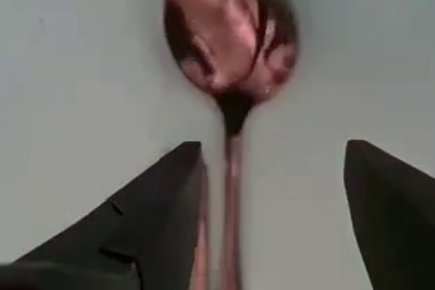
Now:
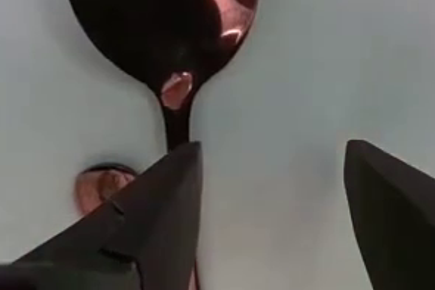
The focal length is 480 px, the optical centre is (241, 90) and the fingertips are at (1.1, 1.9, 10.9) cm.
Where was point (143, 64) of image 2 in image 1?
[213, 88]
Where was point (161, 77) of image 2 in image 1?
[225, 97]
